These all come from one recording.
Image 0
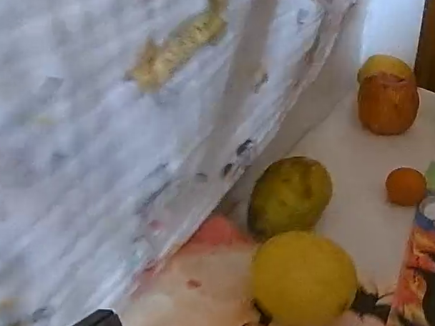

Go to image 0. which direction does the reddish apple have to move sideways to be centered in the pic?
left
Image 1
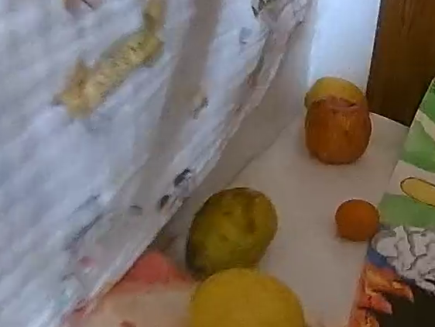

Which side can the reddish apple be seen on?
right
